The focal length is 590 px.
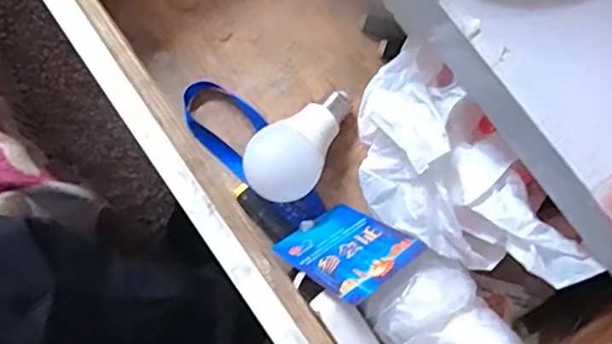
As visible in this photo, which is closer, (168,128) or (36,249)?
(36,249)

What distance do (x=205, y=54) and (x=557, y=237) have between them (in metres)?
0.30

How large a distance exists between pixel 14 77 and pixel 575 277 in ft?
2.18

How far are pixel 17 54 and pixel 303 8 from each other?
1.416 ft

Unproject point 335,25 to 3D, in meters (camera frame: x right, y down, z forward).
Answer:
(0.024, -0.122, 0.492)

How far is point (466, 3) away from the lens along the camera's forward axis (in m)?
0.33

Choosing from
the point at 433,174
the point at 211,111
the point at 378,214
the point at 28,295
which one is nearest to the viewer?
the point at 28,295

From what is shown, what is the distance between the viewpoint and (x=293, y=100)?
48.1cm

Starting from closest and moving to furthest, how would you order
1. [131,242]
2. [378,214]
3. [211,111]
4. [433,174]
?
[433,174] < [378,214] < [211,111] < [131,242]

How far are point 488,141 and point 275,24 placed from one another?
0.685ft

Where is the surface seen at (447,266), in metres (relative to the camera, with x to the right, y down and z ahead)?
(0.094, 0.063, 0.395)

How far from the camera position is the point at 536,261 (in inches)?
13.83

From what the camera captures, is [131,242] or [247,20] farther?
[131,242]

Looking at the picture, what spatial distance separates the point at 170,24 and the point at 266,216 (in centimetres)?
18.1

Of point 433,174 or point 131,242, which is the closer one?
point 433,174

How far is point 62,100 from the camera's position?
2.393 ft

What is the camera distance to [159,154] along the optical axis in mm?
365

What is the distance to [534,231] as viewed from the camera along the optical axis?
35.8cm

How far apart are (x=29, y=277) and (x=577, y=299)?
1.204 ft

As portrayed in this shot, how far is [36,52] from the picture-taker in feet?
2.42

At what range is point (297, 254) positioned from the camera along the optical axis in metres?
0.42

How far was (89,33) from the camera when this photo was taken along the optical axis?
39.5 cm

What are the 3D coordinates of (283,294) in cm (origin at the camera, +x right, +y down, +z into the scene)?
(-1.5, 7.9, 38.1)
